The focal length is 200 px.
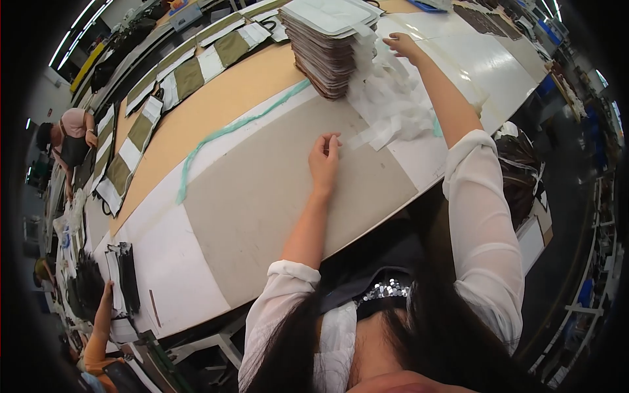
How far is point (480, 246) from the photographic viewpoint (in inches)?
7.54

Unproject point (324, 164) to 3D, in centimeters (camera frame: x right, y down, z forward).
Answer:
(0.2, -6.4, 41.0)

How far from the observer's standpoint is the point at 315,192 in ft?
1.357

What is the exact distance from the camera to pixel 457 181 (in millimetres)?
252

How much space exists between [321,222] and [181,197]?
407 millimetres

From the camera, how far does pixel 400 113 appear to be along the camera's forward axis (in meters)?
0.454

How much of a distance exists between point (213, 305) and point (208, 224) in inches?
8.52

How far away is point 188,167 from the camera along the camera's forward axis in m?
0.489

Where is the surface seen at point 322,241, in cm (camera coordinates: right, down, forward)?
(-0.4, 9.5, 41.4)

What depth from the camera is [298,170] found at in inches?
18.87

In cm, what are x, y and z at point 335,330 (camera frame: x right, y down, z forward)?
(1.6, 18.5, 23.1)

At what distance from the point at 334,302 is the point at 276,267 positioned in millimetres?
138

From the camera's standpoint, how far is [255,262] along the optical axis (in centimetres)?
43.5

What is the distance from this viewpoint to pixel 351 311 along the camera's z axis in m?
0.262

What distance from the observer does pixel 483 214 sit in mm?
195
